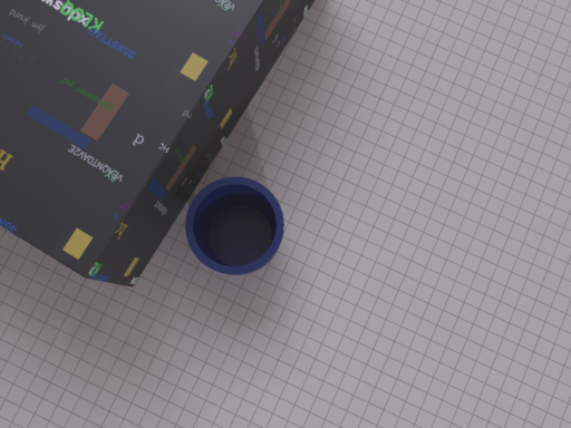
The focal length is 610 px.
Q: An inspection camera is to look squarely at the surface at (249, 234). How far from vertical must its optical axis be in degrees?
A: about 0°
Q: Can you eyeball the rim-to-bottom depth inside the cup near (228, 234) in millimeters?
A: about 42 mm
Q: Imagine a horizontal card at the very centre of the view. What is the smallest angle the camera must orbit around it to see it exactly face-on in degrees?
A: about 9°
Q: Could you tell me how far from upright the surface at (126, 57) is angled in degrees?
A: about 90°
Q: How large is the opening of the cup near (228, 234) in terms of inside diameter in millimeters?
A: about 42 mm
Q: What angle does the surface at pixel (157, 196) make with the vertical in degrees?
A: about 0°
